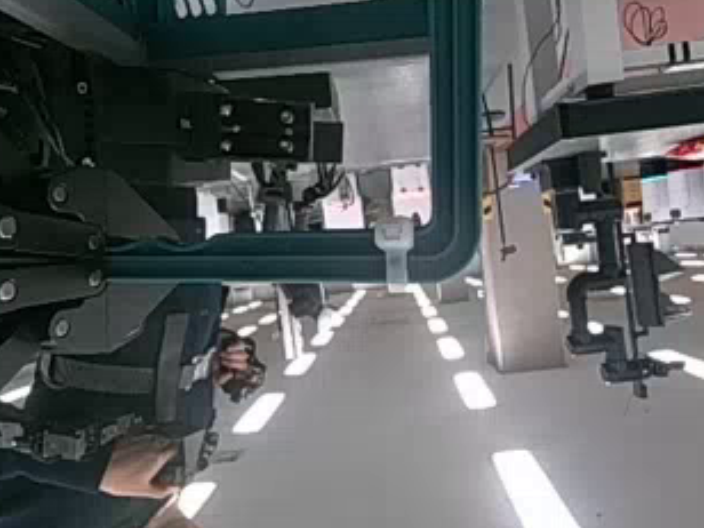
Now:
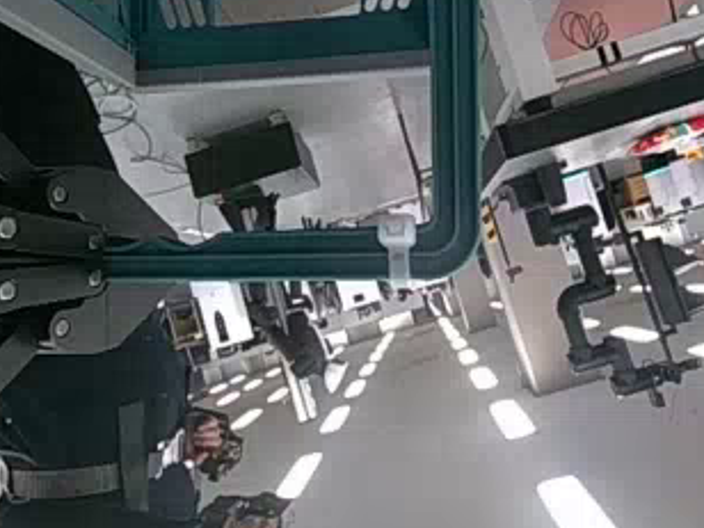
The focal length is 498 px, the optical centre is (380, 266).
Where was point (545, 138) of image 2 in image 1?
[599, 125]
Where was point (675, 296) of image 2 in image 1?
[654, 300]
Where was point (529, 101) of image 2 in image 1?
[592, 86]
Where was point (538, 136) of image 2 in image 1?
[593, 122]
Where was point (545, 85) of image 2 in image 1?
[612, 72]
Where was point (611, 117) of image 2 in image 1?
[665, 117]
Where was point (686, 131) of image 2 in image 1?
out of view
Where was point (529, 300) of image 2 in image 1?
[510, 281]
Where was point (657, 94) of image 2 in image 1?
out of view
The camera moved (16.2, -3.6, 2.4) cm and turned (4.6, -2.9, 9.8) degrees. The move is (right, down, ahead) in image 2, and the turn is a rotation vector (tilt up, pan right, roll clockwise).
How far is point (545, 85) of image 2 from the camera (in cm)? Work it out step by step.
In image 1: (612, 72)
Lens distortion: small
With the camera's turn undone = (612, 72) rotated by (-4.6, 2.9, -9.8) degrees = (602, 75)
Parallax in x = 602 - 545 = 57 px
Pixels from centre = 602 - 380 = 222 px
Depth = (focal length * move right - pixels from centre * move ahead) / parallax = (498 * 16.2 - 222 * 2.4) / 57 = (8067.6 - 532.8) / 57 = 7534.8 / 57 = 132.2 cm
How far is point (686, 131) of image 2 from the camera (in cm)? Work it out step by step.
In image 1: out of view, so can't triangulate
Estimated depth: about 153.5 cm
